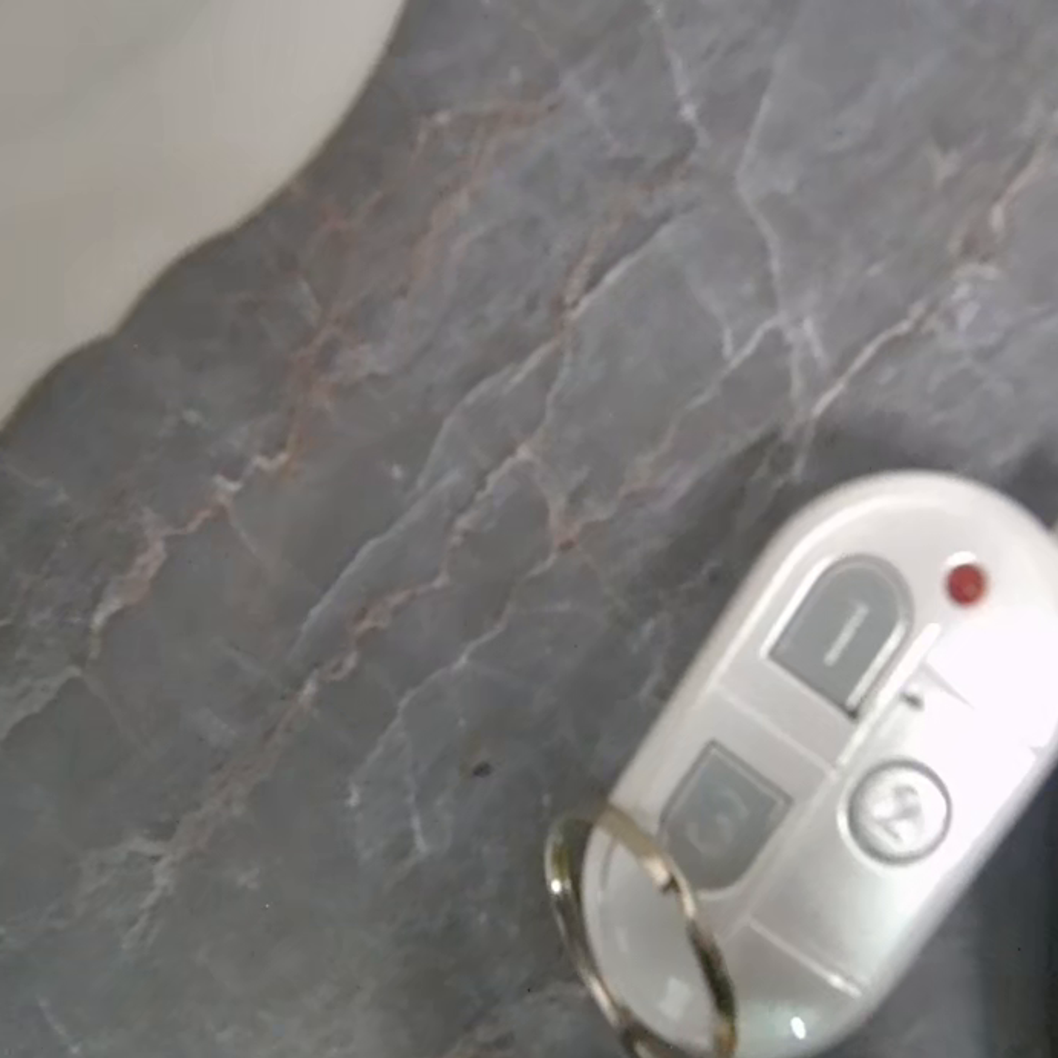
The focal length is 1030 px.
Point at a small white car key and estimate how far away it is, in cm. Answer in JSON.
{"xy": [853, 744], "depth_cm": 9.0}
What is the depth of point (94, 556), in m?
0.108
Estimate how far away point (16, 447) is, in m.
0.108
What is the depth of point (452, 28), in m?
0.095
